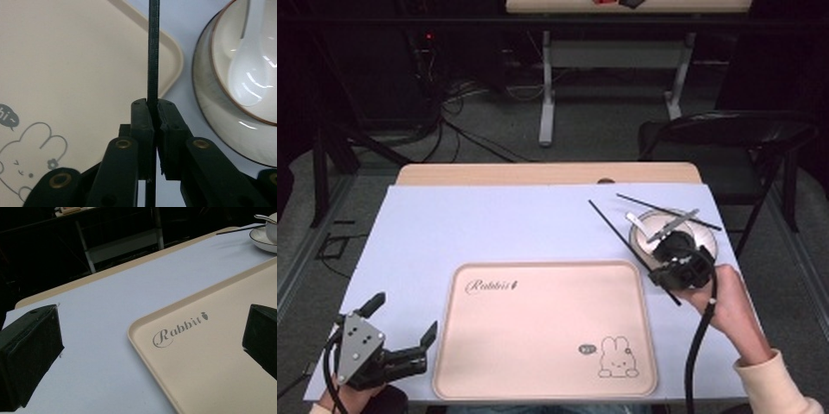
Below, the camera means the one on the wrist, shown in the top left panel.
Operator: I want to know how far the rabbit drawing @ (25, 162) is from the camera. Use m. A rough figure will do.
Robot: About 0.19 meters from the camera.
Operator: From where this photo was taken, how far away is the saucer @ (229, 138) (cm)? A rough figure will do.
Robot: Approximately 19 centimeters.
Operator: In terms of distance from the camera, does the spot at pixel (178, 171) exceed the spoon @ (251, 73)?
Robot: No.
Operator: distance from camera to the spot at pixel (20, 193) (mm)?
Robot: That's 188 millimeters.
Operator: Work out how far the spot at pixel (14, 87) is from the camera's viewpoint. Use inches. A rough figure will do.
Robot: Around 8 inches.
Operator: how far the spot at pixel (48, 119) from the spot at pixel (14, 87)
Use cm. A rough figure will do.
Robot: About 5 centimeters apart.
